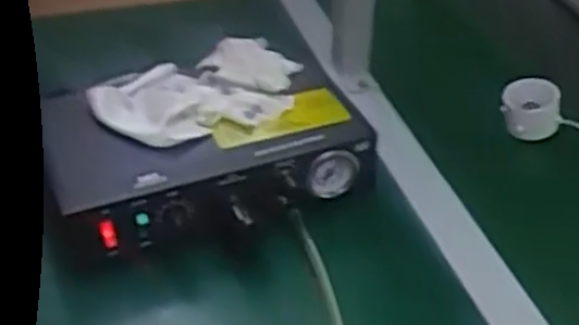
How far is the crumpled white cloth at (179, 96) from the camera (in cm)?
70.3
